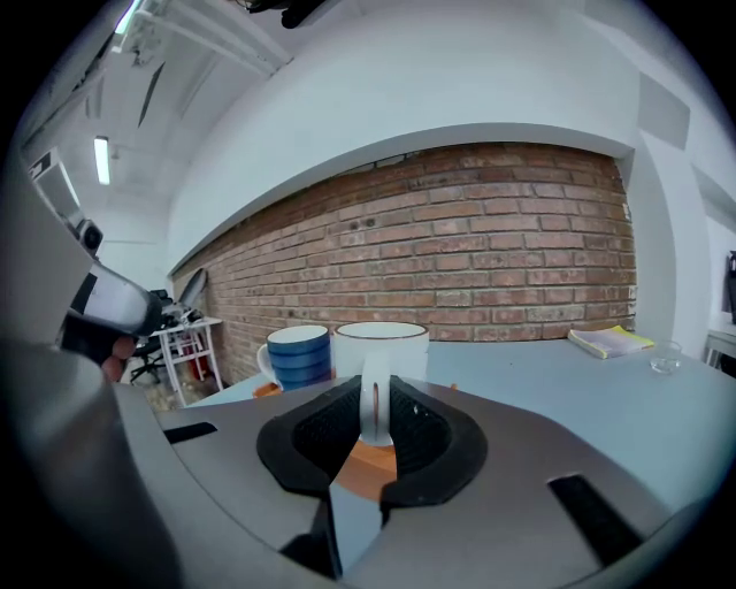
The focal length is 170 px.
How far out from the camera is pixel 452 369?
0.376 m

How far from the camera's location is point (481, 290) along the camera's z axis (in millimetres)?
496

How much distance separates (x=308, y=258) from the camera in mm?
742

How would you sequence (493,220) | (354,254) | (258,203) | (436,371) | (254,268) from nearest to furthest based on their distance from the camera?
(436,371)
(493,220)
(354,254)
(258,203)
(254,268)

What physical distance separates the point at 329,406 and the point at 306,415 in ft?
0.045

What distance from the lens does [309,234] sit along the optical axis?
28.77 inches

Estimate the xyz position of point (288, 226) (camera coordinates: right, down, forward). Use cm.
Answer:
(-42.9, -34.3, 78.2)

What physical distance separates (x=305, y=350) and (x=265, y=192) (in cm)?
84.0

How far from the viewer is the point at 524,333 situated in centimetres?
44.7

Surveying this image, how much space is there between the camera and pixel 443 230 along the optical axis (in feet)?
1.722

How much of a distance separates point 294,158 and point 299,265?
46.9cm

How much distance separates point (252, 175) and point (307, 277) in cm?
65.4

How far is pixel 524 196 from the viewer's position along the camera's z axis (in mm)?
408

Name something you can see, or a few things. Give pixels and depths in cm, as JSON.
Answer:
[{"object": "white cup", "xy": [398, 350], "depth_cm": 11.5}]

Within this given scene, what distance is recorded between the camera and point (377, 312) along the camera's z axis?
0.635m

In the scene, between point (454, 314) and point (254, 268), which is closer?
point (454, 314)

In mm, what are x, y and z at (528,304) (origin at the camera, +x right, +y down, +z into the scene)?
(477, 29, 439)

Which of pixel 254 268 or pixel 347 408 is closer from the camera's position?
pixel 347 408
